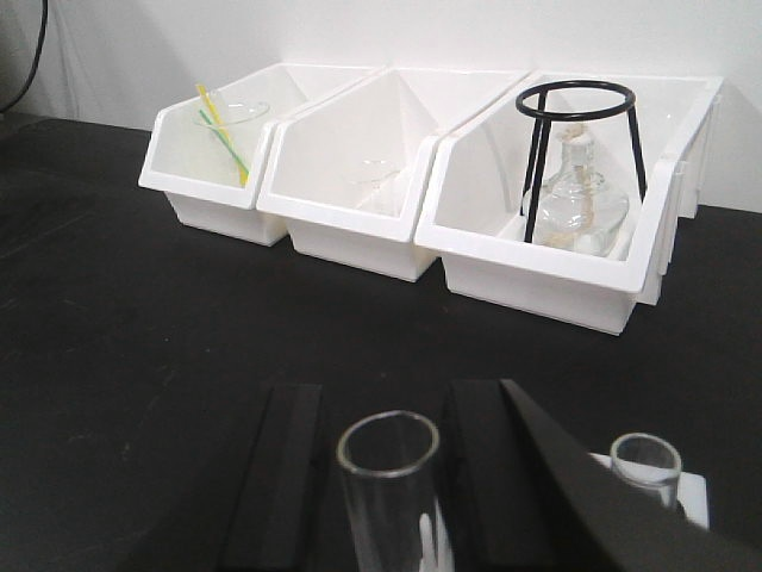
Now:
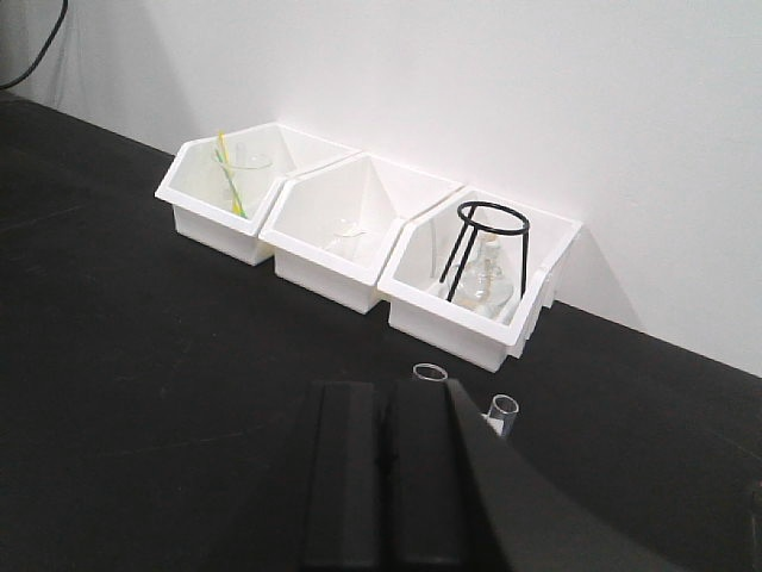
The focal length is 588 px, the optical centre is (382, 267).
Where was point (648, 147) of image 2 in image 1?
out of view
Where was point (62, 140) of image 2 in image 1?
[76, 149]
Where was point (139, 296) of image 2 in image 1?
[123, 315]
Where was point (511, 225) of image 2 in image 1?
[605, 104]
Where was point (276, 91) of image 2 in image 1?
[271, 21]
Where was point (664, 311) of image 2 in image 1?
out of view
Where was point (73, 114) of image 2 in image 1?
[93, 121]
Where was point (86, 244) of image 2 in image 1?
[73, 262]
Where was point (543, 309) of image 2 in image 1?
[681, 221]
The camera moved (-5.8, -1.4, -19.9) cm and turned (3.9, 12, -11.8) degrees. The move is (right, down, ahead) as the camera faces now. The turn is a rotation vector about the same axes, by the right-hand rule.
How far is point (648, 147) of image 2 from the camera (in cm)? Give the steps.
Same point in image 1: out of view, so can't triangulate
Depth ≈ 66.8 cm
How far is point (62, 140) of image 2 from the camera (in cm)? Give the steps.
Same point in image 1: (76, 149)
Lens distortion: small
Corrected for the turn = (76, 149) rotated by (-3.9, -12, 11.8) degrees = (-62, 95)
Shift in x = -62 - 62 = -124 px
Pixels from centre = -62 - 382 = -444 px
Depth = (focal length × move right - pixels from centre × move ahead) / shift = (588 × (-5.8) - (-444) × (-19.9)) / (-124) = (-3410.4 - 8835.6) / (-124) = -12246 / (-124) = 98.8 cm
